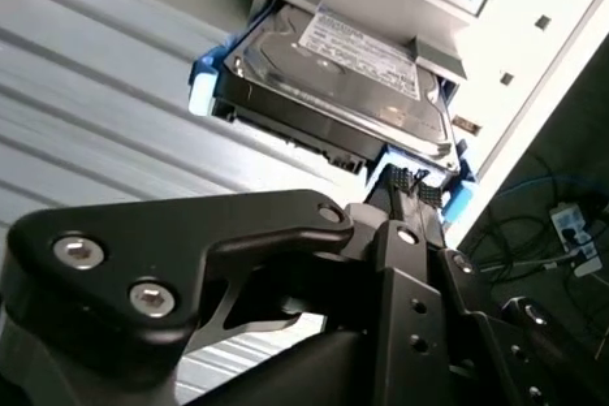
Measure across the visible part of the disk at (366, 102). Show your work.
Actual size ≈ 9.5 cm
Endpoints: (235, 47), (453, 139)
Apparent size = √((453 - 235)² + (139 - 47)²) = 237 px
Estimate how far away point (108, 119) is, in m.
0.358
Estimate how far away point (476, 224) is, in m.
1.349
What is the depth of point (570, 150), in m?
1.218
